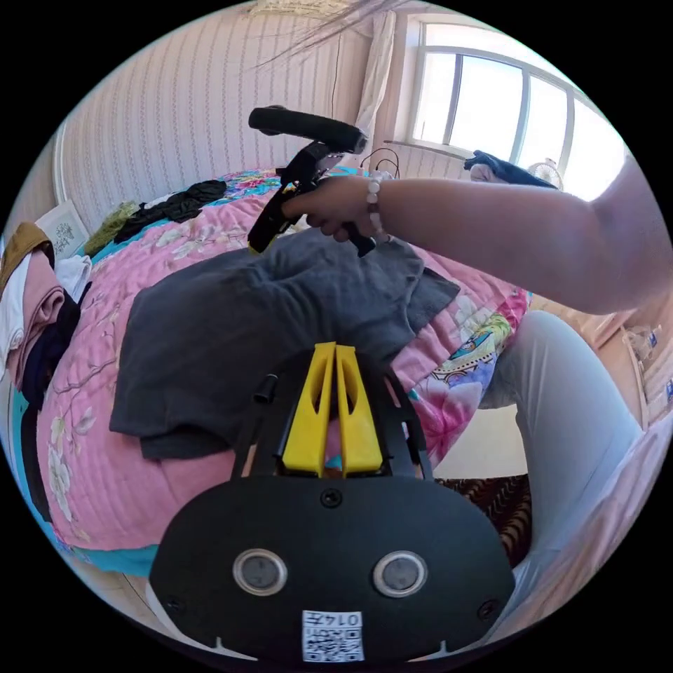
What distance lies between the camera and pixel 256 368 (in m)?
0.180

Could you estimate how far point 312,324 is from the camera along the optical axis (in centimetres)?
21.7

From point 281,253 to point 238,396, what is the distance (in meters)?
0.247

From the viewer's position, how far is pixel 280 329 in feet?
0.691

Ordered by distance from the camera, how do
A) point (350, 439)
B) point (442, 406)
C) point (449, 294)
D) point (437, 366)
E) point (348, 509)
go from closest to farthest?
point (348, 509) < point (350, 439) < point (442, 406) < point (437, 366) < point (449, 294)

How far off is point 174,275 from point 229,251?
111 millimetres

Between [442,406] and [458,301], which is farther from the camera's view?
[458,301]

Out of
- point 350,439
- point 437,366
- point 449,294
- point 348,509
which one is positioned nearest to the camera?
point 348,509

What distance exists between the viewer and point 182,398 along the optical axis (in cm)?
15.0

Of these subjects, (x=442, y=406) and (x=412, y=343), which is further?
(x=412, y=343)

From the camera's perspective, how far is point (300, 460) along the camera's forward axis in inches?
2.37

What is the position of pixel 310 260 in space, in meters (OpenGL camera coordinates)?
(-0.046, 0.131, -0.293)

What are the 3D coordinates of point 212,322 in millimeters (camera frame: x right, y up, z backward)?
(-153, 26, -209)

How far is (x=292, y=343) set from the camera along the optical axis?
0.201 meters

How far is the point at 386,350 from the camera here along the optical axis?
0.674ft

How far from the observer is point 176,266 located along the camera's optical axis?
289mm

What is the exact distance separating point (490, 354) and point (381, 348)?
6.36 inches

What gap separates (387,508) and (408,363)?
0.587 ft

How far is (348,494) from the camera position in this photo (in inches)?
1.82

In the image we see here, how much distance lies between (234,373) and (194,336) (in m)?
0.080

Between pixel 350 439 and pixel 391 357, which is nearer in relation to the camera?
pixel 350 439

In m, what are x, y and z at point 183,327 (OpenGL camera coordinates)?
(-0.194, 0.021, -0.200)

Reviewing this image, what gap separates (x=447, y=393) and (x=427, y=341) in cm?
6.8
